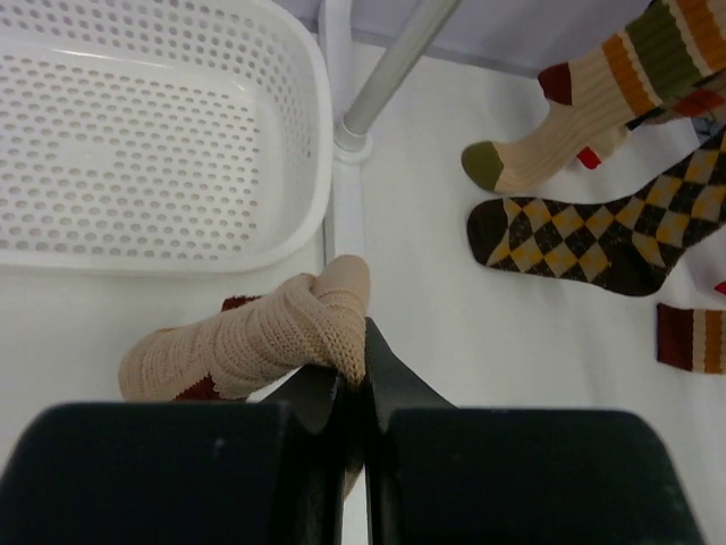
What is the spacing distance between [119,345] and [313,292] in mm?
252

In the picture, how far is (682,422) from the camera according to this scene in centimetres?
46.9

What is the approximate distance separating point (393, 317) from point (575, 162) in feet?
1.088

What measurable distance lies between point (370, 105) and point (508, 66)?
1.039ft

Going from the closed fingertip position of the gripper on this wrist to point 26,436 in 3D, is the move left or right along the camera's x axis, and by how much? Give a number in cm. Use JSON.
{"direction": "left", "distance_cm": 2.2}

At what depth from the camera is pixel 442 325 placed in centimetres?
40.9

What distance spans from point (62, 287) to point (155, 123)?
0.511 feet

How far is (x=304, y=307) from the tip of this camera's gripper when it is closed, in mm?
39

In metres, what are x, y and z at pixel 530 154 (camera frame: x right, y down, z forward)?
(0.176, -0.127, 0.469)

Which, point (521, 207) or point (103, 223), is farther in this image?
point (521, 207)

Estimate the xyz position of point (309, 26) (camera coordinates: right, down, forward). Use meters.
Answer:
(-0.061, -0.276, 0.492)

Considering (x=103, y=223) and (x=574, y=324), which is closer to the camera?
(x=103, y=223)

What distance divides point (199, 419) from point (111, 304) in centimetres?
33.7

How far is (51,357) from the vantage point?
30.0 centimetres

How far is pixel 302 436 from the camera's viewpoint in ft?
0.140

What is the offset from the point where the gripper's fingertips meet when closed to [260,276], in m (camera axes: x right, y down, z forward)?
(-0.082, -0.017, 0.217)

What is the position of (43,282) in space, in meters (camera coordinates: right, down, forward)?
(-0.228, 0.005, 0.313)

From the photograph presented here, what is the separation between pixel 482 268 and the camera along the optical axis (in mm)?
446

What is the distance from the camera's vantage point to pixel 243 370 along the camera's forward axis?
0.118 meters

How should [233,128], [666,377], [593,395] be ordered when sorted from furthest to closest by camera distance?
[666,377], [593,395], [233,128]

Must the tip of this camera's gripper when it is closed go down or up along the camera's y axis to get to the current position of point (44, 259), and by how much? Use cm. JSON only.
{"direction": "up", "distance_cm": 2.7}

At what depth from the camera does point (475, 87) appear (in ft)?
1.740

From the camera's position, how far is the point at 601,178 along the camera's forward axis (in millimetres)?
554

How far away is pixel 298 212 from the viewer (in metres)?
0.333

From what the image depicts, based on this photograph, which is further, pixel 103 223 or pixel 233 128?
pixel 233 128

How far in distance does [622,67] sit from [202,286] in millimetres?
392

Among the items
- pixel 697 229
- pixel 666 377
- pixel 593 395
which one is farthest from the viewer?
pixel 666 377
